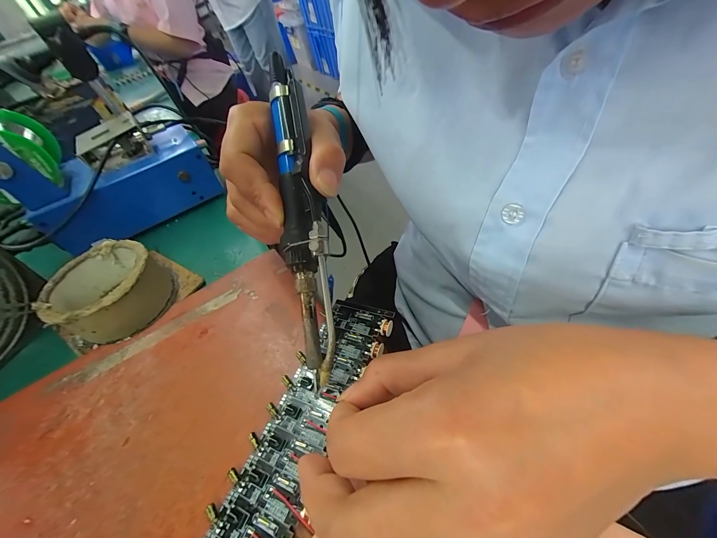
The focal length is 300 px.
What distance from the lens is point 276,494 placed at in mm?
138

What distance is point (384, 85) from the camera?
0.212 m

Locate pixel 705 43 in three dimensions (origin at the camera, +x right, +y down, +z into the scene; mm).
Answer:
(132, -86, 115)

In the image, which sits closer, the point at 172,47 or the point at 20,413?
the point at 20,413

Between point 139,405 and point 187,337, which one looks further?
point 187,337

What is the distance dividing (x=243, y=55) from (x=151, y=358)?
2034 mm

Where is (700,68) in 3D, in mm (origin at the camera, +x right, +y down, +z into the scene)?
(133, -78, 118)

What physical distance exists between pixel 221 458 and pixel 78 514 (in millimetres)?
72

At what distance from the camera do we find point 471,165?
188 millimetres

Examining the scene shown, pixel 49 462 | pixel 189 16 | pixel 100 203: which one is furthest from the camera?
pixel 189 16

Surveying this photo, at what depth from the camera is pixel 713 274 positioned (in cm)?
12.5

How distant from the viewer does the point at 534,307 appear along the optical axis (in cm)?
18.7

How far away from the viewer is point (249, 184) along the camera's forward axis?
17.2 cm

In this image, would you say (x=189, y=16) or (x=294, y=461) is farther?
(x=189, y=16)

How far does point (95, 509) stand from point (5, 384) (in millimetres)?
218

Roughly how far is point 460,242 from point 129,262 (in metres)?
0.315

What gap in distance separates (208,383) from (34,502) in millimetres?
94

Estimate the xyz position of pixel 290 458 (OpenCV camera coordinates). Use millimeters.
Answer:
(-33, 92, 147)

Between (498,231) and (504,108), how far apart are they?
2.84 inches

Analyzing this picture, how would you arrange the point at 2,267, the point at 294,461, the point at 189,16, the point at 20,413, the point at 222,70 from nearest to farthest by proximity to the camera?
the point at 294,461, the point at 20,413, the point at 2,267, the point at 189,16, the point at 222,70

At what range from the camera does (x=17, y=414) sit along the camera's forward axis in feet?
0.616

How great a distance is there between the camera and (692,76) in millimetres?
120

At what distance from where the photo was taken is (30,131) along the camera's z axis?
0.316 metres
